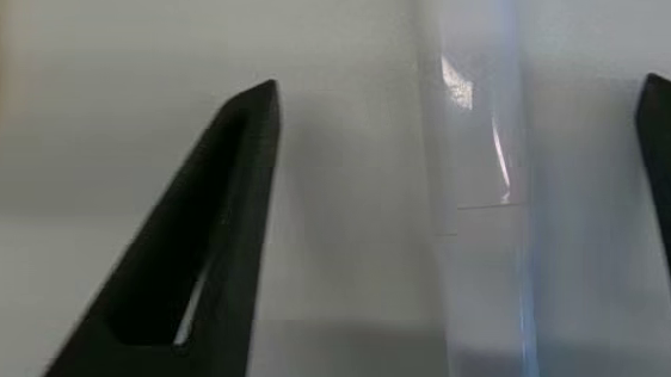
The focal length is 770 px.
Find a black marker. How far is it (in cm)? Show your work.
Position in the image: (471, 68)
Endpoints: (431, 78), (521, 71)
Size in pixels = √((521 − 431)² + (78 − 71)²) = 90 px
Physical size ≈ 1.8 cm
Depth = focal length × physical size ÷ size in pixels = 770 × 1.8 ÷ 90 = 15.4 cm
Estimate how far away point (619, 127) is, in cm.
15.2
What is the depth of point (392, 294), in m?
0.156
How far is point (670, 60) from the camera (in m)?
0.152
